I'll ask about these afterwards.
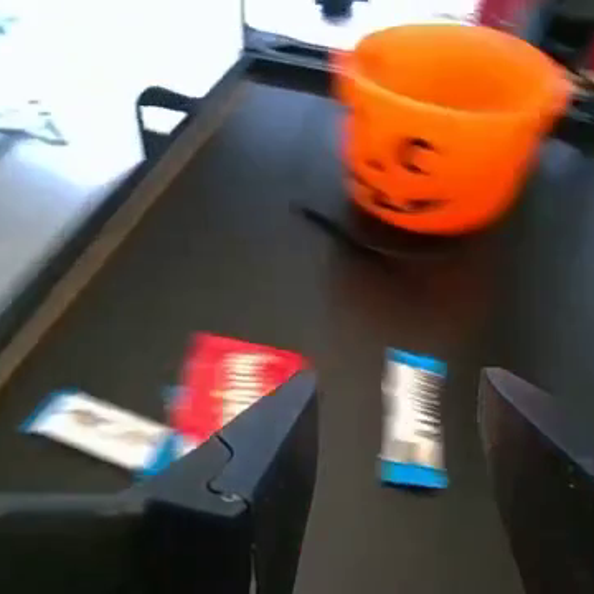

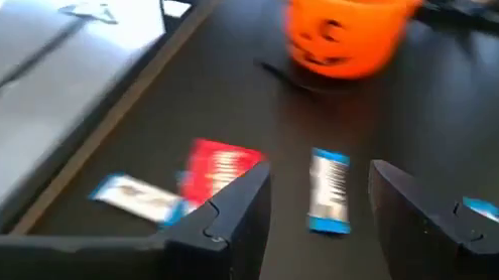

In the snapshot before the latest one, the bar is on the right.
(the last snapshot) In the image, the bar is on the right.
